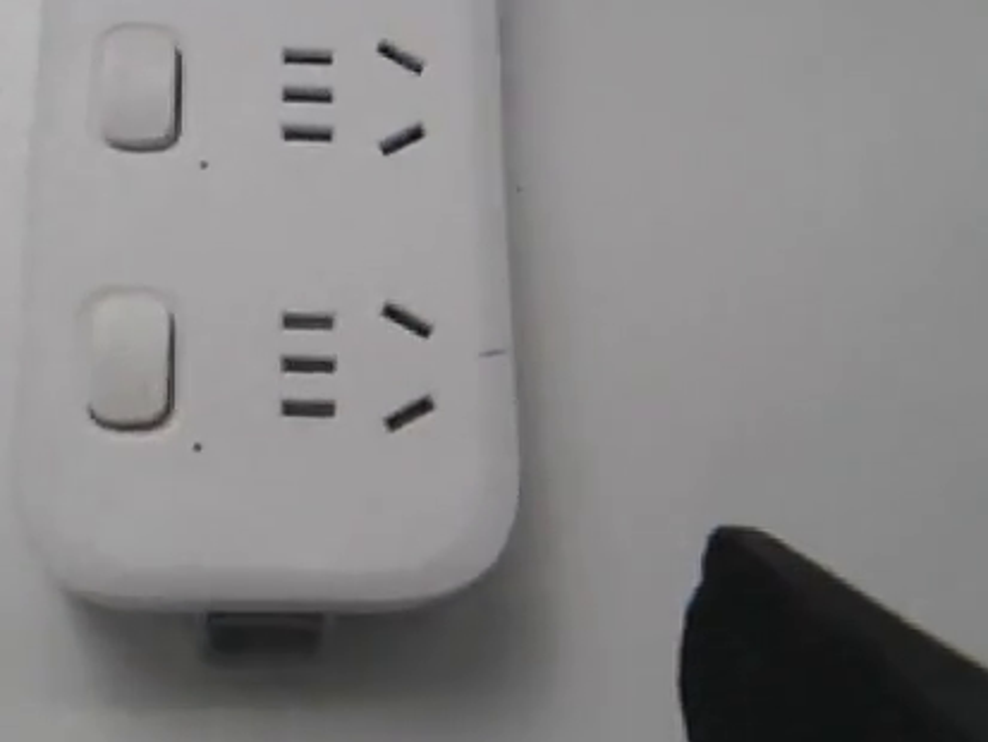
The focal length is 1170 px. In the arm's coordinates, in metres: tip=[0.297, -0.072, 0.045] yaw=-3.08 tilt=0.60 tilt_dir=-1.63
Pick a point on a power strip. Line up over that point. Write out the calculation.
Power strip: pixel (278, 305)
Going straight down, the gripper lands at: (296, 650)
Error right in the picture: about -0.004 m
Error up in the picture: about 0.048 m
Picture right, in the arm's axes = (cos(yaw), sin(yaw)) = (cos(-3.08), sin(-3.08)) = (-0.998, -0.062)
Picture up, in the arm's axes = (-sin(yaw), cos(yaw)) = (0.062, -0.998)
Move = error right * picture right + error up * picture up = -0.004 * (-0.998, -0.062) + 0.048 * (0.062, -0.998) = (0.007, -0.048) m
Target = tip + move = (0.297, -0.072) + (0.007, -0.048) = (0.304, -0.120) m
Distance to move = sqrt(0.007^2 + (-0.048)^2) = 0.049 m
Lined up already (within 0.02 m)? 0.049 >= 0.02, so no
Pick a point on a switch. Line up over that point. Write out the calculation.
Switch: pixel (132, 360)
Going straight down, the gripper lands at: (296, 650)
Error right in the picture: about -0.026 m
Error up in the picture: about 0.040 m
Picture right, in the arm's axes = (cos(yaw), sin(yaw)) = (cos(-3.08), sin(-3.08)) = (-0.998, -0.062)
Picture up, in the arm's axes = (-sin(yaw), cos(yaw)) = (0.062, -0.998)
Move = error right * picture right + error up * picture up = -0.026 * (-0.998, -0.062) + 0.040 * (0.062, -0.998) = (0.028, -0.038) m
Target = tip + move = (0.297, -0.072) + (0.028, -0.038) = (0.325, -0.110) m
Distance to move = sqrt(0.028^2 + (-0.038)^2) = 0.047 m
Lined up already (within 0.02 m)? 0.047 >= 0.02, so no
